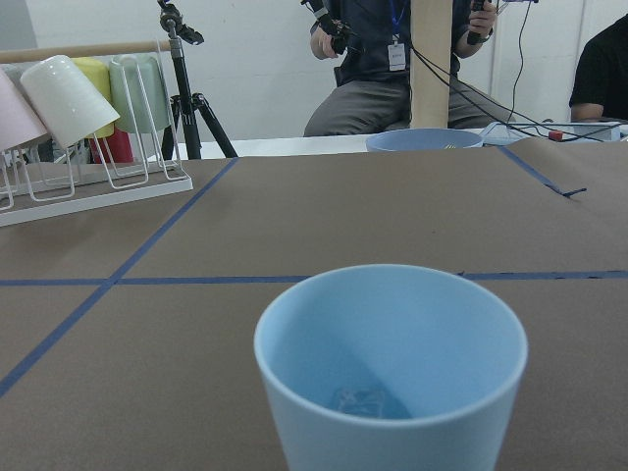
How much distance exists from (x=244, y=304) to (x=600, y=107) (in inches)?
64.01

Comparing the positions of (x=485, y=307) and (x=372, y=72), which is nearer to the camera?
(x=485, y=307)

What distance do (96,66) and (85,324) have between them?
36.2 cm

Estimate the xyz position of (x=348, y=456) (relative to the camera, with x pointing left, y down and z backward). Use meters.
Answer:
(-0.008, 0.053, -0.110)

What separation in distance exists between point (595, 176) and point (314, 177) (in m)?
0.33

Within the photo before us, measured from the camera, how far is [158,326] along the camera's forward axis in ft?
0.98

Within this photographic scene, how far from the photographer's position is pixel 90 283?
0.36 meters

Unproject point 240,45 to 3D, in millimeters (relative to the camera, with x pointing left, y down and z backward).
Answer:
(389, -1016, -2408)

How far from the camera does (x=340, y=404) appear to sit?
6.48 inches

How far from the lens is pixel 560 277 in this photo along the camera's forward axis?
0.32 m

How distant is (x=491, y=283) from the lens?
32.0cm

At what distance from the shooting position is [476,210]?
0.45 meters

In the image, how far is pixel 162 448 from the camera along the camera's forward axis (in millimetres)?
206

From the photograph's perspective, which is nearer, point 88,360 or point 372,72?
point 88,360

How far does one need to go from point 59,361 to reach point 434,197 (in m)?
0.37

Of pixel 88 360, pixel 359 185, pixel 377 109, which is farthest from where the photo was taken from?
pixel 377 109

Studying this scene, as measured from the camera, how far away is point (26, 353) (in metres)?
0.28

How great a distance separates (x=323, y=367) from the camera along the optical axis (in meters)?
0.16

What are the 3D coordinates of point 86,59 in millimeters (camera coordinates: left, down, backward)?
(267, -210, -533)

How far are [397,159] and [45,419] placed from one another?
0.53 m

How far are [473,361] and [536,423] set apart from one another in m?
0.08

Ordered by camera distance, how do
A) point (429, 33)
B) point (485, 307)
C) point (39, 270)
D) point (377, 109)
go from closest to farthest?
point (485, 307) < point (39, 270) < point (429, 33) < point (377, 109)

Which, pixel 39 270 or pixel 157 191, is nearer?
pixel 39 270
